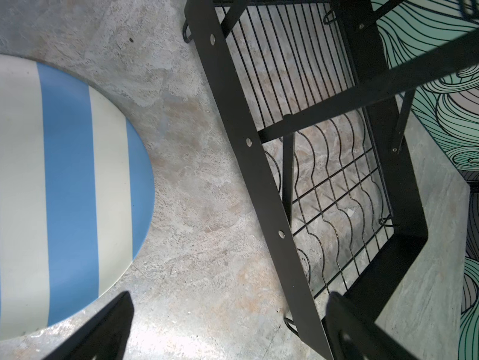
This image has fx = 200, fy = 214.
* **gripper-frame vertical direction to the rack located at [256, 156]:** Up.
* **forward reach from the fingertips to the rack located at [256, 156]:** 0.12 m.
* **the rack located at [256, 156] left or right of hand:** Right.
